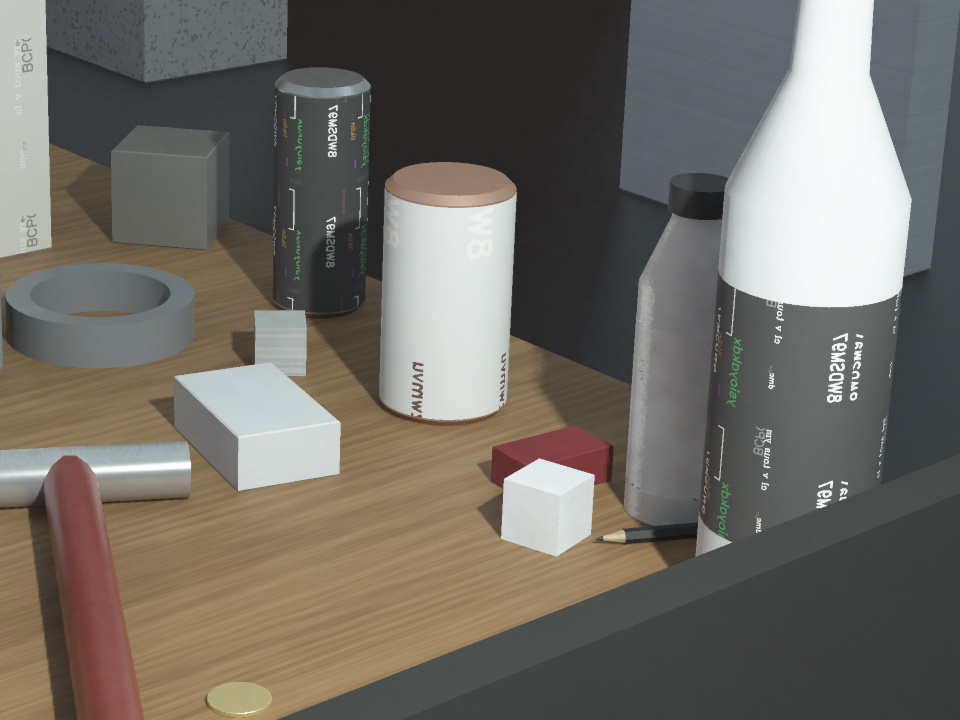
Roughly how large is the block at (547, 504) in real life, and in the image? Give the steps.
Physical size ≈ 4.3 cm
Opposite edges: (544, 552), (550, 462)
Apparent size = √((550 - 544)² + (552 - 462)²) = 90 px
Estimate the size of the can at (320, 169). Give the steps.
Physical size ≈ 13.9 cm
Opposite edges: (317, 317), (323, 68)
Apparent size = √((323 - 317)² + (317 - 68)²) = 249 px
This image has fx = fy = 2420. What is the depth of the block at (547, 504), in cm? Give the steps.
Depth = focal length × physical size / apparent size = 2420 × 4.3 / 90 = 115.6 cm
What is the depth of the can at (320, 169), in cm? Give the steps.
Depth = focal length × physical size / apparent size = 2420 × 13.9 / 249 = 135.1 cm
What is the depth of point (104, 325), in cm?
127.4
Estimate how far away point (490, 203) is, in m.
1.19
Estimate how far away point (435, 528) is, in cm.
111.2
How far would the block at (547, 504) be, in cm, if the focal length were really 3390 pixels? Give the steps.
Depth = focal length × physical size / apparent size = 3390 × 4.3 / 90 = 162.0 cm
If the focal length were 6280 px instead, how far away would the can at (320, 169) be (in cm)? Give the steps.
Depth = focal length × physical size / apparent size = 6280 × 13.9 / 249 = 350.6 cm
